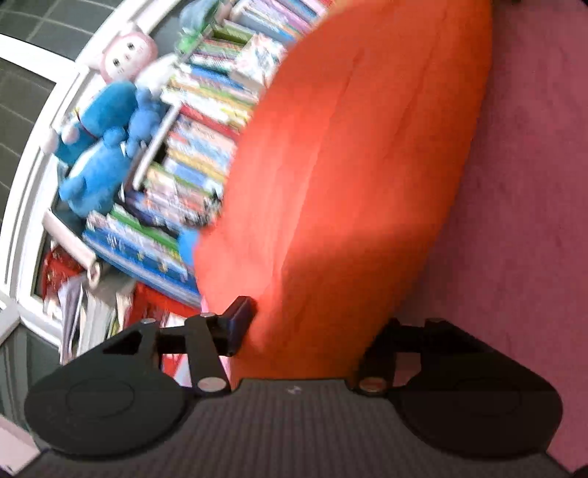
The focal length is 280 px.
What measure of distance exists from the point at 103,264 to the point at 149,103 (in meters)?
0.342

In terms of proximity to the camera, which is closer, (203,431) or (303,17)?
(203,431)

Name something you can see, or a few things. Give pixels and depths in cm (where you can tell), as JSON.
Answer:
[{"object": "packed bookshelf", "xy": [198, 146], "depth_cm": 51.7}, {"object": "blue plush toy", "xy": [99, 146], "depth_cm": 44.1}, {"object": "pink-hooded doll", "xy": [128, 51], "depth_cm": 44.8}, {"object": "orange garment", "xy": [349, 165]}, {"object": "pink bedspread", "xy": [525, 183]}]

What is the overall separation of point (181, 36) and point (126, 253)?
553mm

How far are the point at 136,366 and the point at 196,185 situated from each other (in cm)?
52.5

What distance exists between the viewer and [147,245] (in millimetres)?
481

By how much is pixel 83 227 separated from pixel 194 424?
0.592m

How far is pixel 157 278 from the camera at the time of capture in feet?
1.596

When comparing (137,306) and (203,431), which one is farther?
(137,306)

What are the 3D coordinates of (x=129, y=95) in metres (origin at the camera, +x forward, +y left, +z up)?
(0.441, 0.343, 0.296)

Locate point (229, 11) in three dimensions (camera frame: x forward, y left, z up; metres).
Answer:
(0.470, 0.150, 0.531)

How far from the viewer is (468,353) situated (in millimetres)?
67

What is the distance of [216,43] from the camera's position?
0.506m

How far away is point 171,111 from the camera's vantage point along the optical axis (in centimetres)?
46.6

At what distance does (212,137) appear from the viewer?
51.8cm

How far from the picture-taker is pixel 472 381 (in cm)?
5.1

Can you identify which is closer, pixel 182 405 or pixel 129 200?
pixel 182 405

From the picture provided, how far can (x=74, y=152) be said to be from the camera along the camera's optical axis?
423 mm
